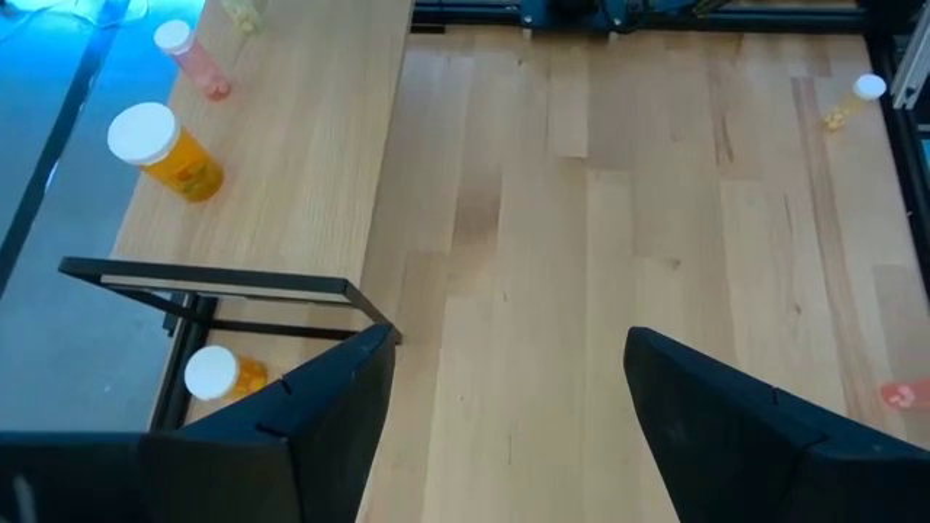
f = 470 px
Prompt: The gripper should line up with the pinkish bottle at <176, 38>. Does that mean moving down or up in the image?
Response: Up.

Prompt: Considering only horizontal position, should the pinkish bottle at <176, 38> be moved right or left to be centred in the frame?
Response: Right.

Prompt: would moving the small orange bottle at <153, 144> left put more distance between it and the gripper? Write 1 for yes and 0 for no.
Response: 1

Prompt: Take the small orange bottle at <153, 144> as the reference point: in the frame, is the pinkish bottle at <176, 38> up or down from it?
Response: Up.

